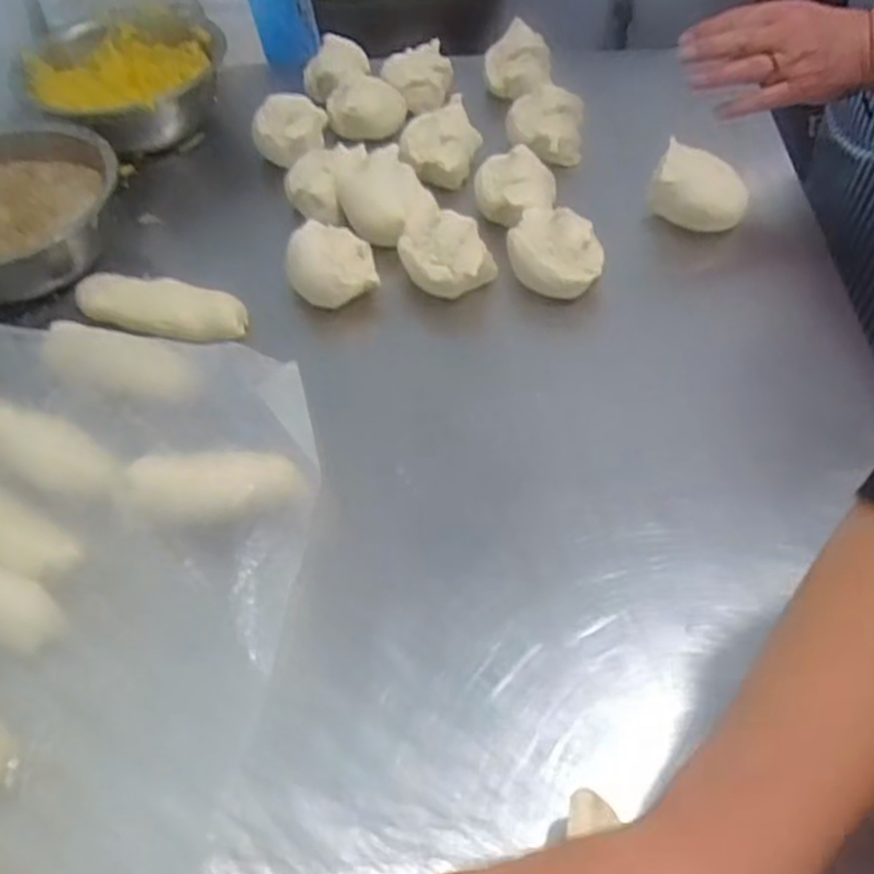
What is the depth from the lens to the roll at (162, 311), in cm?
65.8
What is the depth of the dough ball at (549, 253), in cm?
67.0
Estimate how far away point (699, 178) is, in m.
0.681
